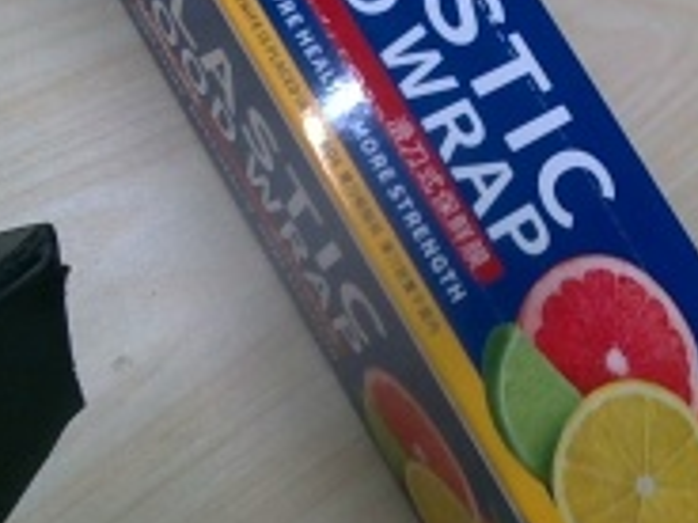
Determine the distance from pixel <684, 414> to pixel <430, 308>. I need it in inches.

about 1.7 inches

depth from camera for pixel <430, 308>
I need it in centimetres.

about 12.2 centimetres

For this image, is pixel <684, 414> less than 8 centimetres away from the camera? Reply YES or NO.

NO

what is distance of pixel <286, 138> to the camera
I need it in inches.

about 5.0 inches

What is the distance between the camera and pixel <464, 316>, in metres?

about 0.122 metres

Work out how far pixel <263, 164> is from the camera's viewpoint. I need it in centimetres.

about 14.5 centimetres

